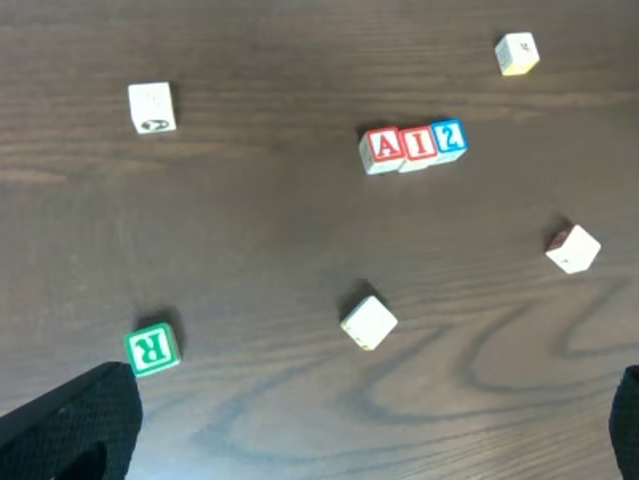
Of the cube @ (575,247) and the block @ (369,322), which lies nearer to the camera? block
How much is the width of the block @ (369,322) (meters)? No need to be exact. 0.03
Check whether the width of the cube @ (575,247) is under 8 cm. yes
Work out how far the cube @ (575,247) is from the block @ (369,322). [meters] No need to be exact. 0.20
